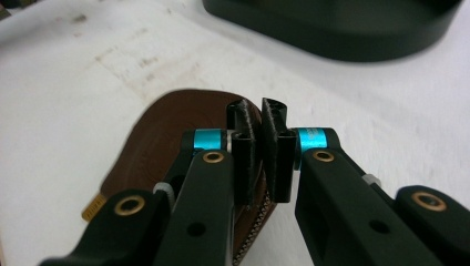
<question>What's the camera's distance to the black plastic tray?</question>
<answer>229 mm</answer>
